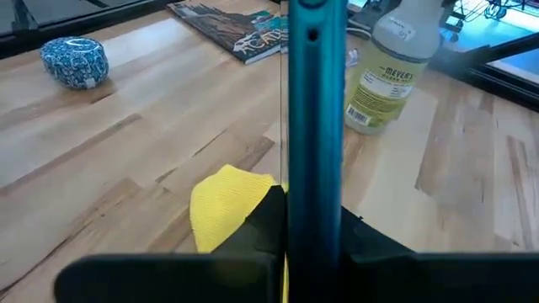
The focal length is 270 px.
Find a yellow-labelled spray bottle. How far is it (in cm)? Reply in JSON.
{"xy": [401, 47], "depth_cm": 27.4}
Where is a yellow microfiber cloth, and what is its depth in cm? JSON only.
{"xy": [231, 192], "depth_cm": 24.6}
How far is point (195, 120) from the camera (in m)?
0.330
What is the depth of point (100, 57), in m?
0.323
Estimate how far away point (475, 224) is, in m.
0.298
